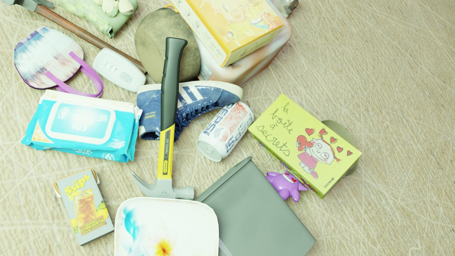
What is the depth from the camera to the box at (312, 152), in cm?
72.8
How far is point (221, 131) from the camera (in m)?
0.699
